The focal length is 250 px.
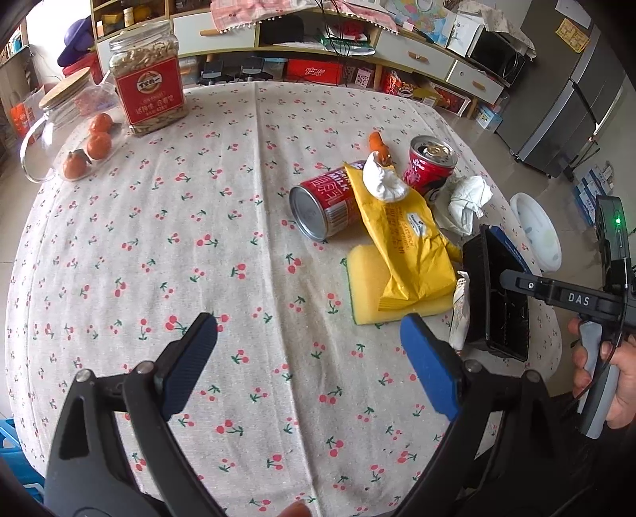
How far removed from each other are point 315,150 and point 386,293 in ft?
0.639

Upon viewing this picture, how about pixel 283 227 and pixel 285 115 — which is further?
pixel 285 115

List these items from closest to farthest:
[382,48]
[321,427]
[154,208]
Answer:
[321,427] → [154,208] → [382,48]

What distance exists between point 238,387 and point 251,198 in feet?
0.532

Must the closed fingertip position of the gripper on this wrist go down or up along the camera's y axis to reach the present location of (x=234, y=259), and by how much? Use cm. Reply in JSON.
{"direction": "up", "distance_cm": 2.7}

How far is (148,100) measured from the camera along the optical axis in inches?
8.43

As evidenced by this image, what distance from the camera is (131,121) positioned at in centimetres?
22.4

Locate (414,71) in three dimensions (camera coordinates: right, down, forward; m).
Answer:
(0.555, -0.929, 0.928)

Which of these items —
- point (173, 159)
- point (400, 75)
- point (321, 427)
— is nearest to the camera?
point (321, 427)

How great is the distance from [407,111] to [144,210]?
1.451 feet

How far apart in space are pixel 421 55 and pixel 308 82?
0.612m

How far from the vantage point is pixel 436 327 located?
0.633 feet

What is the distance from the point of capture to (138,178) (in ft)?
0.708

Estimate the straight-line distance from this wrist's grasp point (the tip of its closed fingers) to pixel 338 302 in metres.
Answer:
0.067

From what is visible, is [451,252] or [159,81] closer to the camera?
[451,252]

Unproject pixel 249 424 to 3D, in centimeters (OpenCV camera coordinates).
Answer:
(-4.0, 12.0, 13.4)

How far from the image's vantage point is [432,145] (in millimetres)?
195

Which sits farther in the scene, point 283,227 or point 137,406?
point 283,227

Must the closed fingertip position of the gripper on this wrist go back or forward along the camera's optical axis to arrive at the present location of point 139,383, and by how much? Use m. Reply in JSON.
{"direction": "back", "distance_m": 0.074}

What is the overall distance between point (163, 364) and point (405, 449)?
18.9 cm

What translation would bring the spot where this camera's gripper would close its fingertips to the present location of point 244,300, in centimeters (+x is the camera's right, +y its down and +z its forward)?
(-4.7, 0.3, 4.7)

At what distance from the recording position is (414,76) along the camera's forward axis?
1103 mm

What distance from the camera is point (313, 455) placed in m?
0.129

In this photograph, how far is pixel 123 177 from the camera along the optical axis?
0.214 m

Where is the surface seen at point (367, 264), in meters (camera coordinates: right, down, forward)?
(0.044, 0.010, 0.176)

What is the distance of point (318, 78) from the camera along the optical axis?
0.997 m

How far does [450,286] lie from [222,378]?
0.604 ft
